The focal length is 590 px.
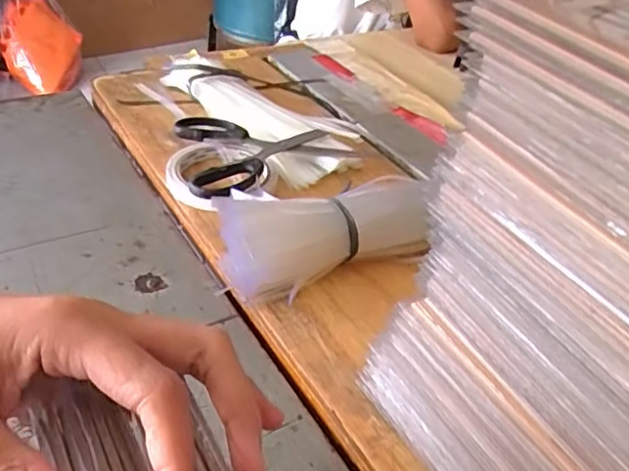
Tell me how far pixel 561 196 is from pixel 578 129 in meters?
0.025

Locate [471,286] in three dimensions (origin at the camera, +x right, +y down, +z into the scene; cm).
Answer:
(7.3, 2.4, 27.3)

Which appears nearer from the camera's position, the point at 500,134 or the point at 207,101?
the point at 500,134

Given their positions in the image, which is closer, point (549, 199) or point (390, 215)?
point (549, 199)

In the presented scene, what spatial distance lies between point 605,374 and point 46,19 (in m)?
2.482

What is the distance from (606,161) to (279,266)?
0.796 ft

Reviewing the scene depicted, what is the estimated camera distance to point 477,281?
0.265 meters

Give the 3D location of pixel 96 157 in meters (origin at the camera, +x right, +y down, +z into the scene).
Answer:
(-0.206, -0.073, 0.553)

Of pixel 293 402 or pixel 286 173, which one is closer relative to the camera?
pixel 293 402

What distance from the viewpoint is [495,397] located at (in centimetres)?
27.4

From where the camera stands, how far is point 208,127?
562mm

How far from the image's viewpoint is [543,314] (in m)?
0.226

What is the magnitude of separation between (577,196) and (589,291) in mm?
34

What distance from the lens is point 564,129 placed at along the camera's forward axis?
0.200 m

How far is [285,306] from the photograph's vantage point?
1.333ft

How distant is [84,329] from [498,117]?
0.169 meters

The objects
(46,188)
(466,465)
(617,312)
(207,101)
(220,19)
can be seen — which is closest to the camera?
(617,312)

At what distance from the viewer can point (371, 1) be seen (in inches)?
33.66

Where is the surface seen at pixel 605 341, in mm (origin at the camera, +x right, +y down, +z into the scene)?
(101, 37, 204)

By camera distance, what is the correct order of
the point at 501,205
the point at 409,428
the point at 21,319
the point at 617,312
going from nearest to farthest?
the point at 21,319, the point at 617,312, the point at 501,205, the point at 409,428

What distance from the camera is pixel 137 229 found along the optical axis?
0.473 m

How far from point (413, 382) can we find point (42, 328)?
0.200 meters

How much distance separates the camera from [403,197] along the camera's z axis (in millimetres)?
448
